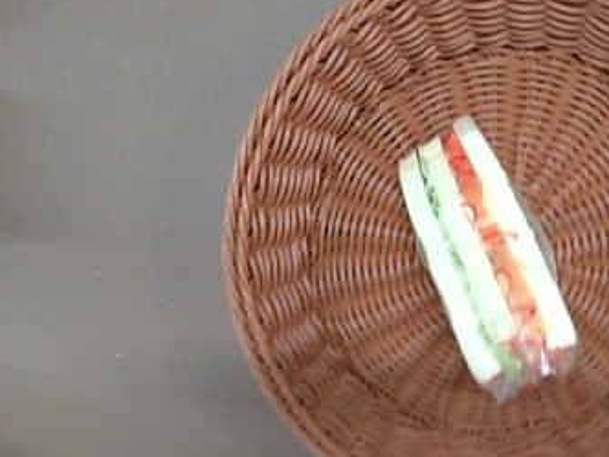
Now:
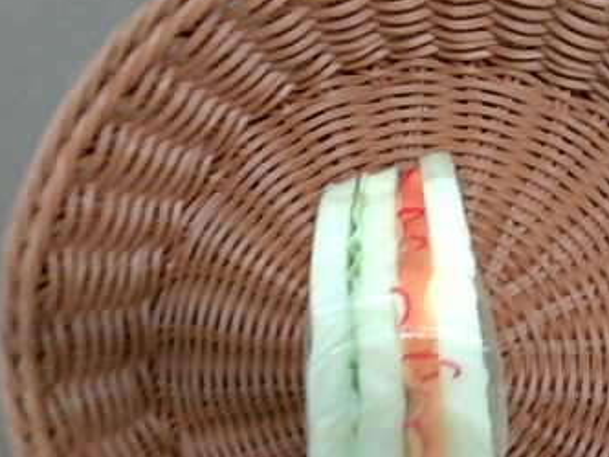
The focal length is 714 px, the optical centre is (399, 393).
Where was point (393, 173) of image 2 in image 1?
[437, 140]
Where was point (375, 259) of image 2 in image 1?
[445, 192]
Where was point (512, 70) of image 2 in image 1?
[491, 49]
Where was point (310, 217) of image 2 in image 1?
[394, 185]
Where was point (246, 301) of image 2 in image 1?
[368, 253]
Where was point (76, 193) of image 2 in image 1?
[254, 216]
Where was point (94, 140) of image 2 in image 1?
[258, 180]
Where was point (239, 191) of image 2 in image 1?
[343, 185]
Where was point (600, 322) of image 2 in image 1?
[601, 189]
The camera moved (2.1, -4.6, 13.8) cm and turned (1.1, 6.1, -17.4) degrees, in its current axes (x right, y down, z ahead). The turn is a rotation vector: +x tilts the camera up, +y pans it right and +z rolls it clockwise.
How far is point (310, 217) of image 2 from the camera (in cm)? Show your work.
Same point in image 1: (394, 185)
Lens distortion: small
Without the rotation = (394, 185) rotated by (-1.1, -6.1, 17.4) degrees = (379, 196)
Parallax in x = 379 - 310 = 69 px
Pixels from centre = 379 - 399 = -20 px
Depth = (focal length * move right - pixels from centre * move ahead) / parallax = (714 * 2.1 - (-20) * 13.8) / 69 = (1499.4 - (-276)) / 69 = 1775.4 / 69 = 25.7 cm
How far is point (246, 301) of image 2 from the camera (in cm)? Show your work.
Same point in image 1: (368, 253)
Lens distortion: small
Without the rotation = (368, 253) rotated by (-1.1, -6.1, 17.4) degrees = (334, 252)
Parallax in x = 334 - 246 = 88 px
Pixels from centre = 334 - 399 = -65 px
Depth = (focal length * move right - pixels from centre * move ahead) / parallax = (714 * 2.1 - (-65) * 13.8) / 88 = (1499.4 - (-897)) / 88 = 2396.4 / 88 = 27.2 cm
